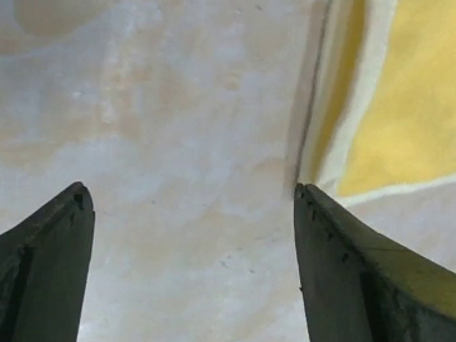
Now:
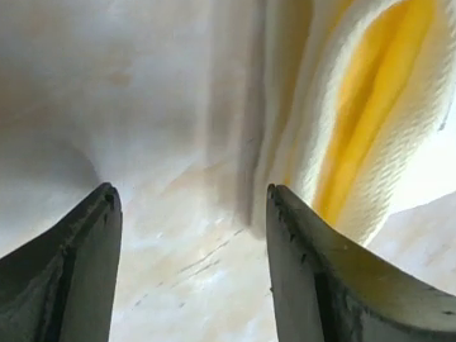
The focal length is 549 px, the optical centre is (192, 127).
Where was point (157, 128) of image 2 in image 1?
[253, 123]
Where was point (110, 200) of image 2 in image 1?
on the gripper
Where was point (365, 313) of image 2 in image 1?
on the gripper
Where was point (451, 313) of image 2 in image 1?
on the gripper
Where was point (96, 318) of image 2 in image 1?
on the gripper
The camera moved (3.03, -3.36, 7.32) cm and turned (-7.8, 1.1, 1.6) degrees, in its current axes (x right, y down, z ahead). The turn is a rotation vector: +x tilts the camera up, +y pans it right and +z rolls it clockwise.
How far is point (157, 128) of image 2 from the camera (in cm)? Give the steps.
In image 1: (253, 123)
Lens distortion: small
Corrected for the turn = (253, 123) rotated by (7.8, -1.1, -1.6) degrees = (242, 46)
Shift in x = 242 - 157 = 85 px
Pixels from centre = 242 - 192 = 50 px
Depth = (focal length * move right - pixels from centre * move ahead) / shift = (549 * 3.03 - 50 * 7.32) / 85 = (1663.47 - 366) / 85 = 1297.47 / 85 = 15.3 cm
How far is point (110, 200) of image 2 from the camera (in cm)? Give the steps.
In image 1: it moves with the camera, so can't triangulate
Depth ≈ 13.1 cm
